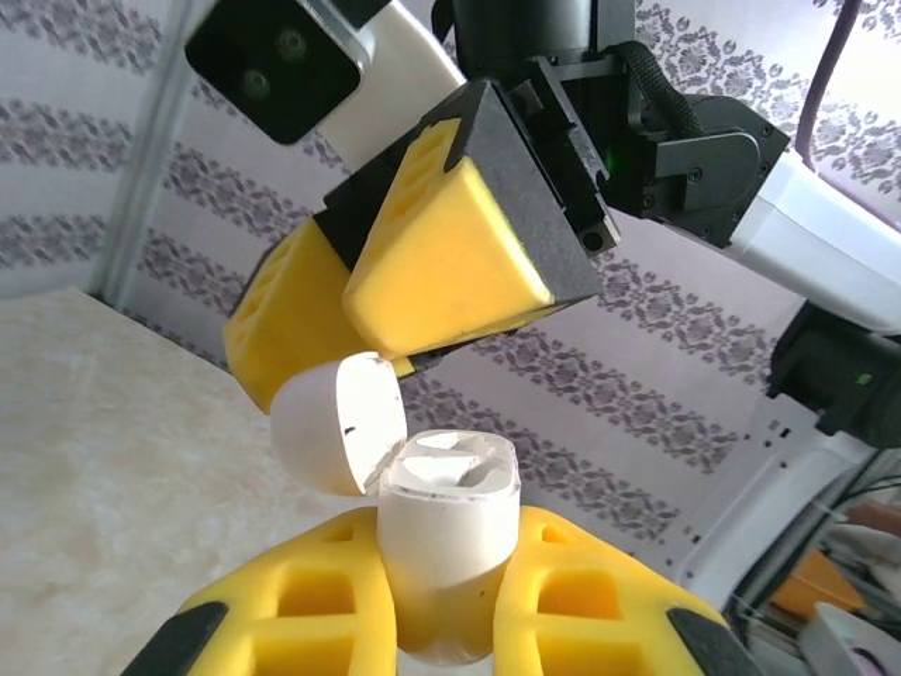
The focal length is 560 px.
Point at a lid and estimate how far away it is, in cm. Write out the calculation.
Position in the image: (335, 416)
Edge pixels: (326, 364), (352, 494)
Apparent size = sqrt((352 - 326)^2 + (494 - 364)^2) = 133 px
Real size: about 2.3 cm
Distance = focal length * real size / apparent size = 560 * 2.3 / 133 = 9.7 cm
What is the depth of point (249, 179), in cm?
77.0
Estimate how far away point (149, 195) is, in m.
0.794
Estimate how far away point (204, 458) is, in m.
0.581
